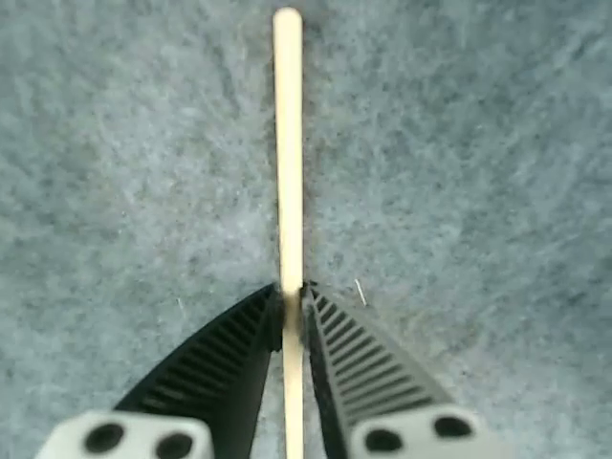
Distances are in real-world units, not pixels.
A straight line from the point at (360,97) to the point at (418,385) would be 60 millimetres long.
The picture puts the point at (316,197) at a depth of 102 millimetres.
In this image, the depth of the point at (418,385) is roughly 86 millimetres.
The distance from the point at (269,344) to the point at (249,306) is 11 millimetres.
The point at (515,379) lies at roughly 126 millimetres from the camera.
